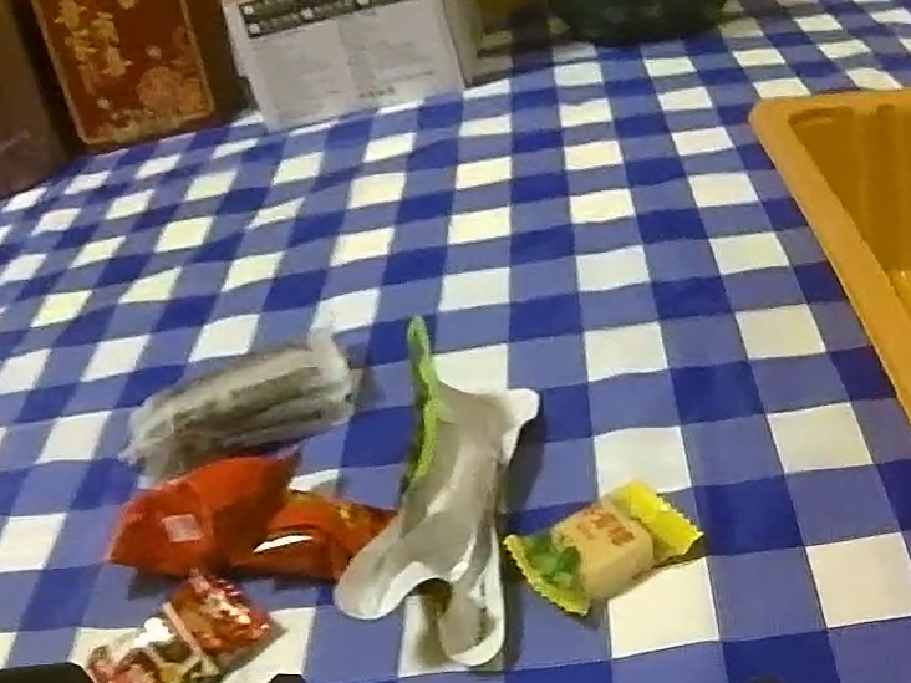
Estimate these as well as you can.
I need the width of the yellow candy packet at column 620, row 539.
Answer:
Approx. 0.025 meters.
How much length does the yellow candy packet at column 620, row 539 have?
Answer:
Approx. 0.047 meters.
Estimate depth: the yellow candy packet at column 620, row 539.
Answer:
Approx. 0.246 meters.
